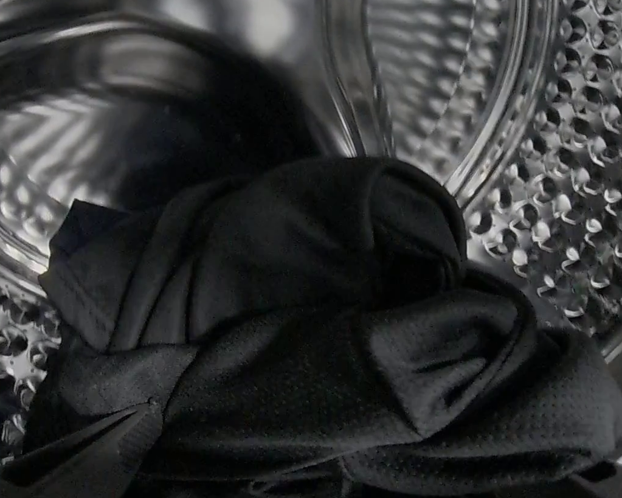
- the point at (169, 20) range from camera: 0.136 m
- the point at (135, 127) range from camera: 0.165 m
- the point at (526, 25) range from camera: 0.209 m
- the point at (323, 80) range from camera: 0.175 m
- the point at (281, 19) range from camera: 0.148 m
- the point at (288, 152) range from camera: 0.194 m
